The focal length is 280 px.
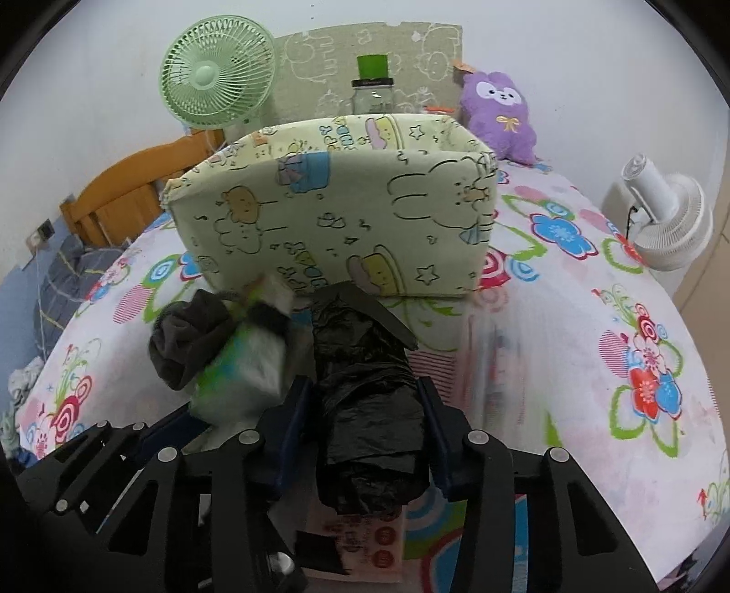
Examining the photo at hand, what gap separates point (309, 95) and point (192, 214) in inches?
20.76

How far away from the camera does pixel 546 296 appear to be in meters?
0.173

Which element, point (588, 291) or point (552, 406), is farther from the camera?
point (588, 291)

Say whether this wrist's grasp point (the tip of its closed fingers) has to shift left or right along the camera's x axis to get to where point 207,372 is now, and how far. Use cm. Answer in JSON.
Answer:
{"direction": "left", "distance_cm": 7.9}

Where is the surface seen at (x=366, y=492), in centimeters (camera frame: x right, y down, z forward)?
(0.1, 5.2, 6.9)

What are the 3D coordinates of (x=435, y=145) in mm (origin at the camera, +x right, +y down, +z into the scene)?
(68, -156, 223)

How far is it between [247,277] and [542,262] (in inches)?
9.01

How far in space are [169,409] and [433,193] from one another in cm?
19.6

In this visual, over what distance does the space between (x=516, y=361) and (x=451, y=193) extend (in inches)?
3.47

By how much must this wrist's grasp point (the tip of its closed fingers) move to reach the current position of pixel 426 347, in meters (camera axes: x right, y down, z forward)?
(0.035, -0.017, 0.028)

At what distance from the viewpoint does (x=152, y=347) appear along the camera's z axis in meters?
0.126

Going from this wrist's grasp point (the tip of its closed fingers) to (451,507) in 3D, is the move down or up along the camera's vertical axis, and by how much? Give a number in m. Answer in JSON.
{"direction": "down", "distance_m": 0.048}

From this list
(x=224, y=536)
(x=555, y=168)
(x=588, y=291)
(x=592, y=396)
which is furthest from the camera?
(x=555, y=168)

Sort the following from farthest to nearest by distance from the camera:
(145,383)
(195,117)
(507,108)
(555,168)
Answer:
1. (555,168)
2. (507,108)
3. (195,117)
4. (145,383)

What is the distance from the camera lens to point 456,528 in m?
0.089

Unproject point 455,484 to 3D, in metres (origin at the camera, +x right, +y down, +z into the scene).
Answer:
(0.025, 0.046, 0.062)

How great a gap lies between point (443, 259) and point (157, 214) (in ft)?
2.985

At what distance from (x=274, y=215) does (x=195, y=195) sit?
5.0 centimetres

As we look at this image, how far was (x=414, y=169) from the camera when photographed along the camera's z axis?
115 mm

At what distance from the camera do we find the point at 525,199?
11.18 inches

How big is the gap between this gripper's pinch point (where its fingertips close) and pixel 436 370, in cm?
4.3

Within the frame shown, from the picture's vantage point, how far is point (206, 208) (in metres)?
0.135

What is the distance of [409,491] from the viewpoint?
7.3 centimetres

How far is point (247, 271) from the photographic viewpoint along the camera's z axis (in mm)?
170

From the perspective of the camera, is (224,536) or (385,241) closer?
(224,536)

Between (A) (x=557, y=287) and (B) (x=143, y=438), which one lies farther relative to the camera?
(A) (x=557, y=287)

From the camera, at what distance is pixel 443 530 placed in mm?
89
